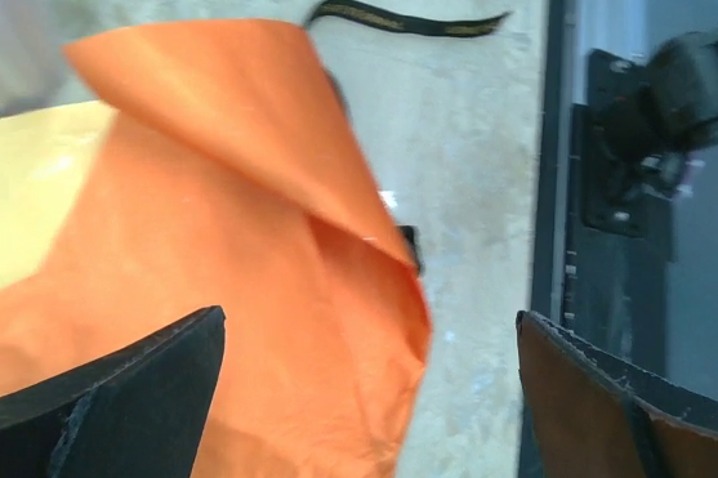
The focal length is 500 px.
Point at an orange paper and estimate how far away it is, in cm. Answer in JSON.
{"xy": [228, 193], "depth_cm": 34.8}
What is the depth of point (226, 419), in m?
0.315
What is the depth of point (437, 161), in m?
0.442
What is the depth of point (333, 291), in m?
0.364
